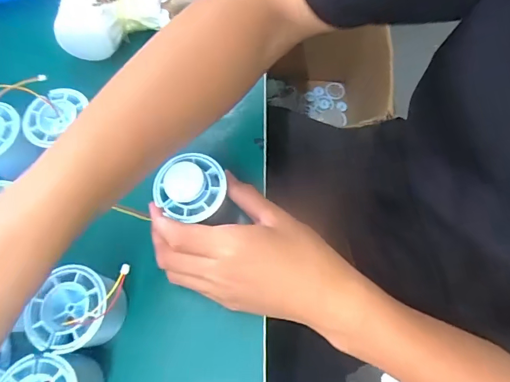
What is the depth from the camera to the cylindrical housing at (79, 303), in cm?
29.7
